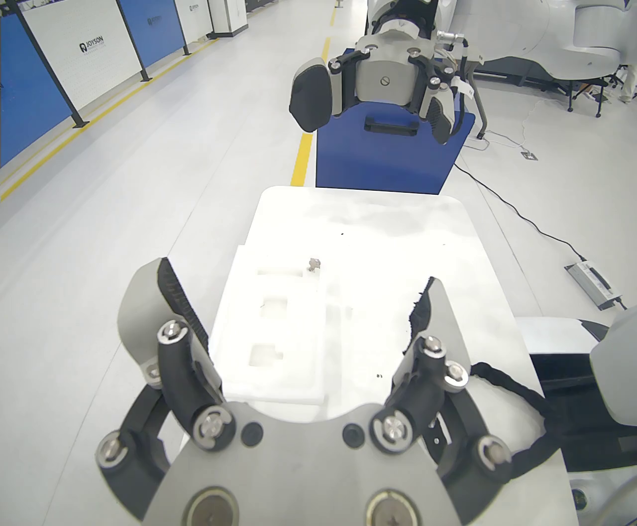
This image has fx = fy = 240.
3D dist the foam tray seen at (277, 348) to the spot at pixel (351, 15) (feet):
25
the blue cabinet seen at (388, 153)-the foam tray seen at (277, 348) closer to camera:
foam tray
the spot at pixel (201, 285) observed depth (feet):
4
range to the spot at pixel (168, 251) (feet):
5
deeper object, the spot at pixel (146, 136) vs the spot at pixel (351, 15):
spot at pixel (351, 15)
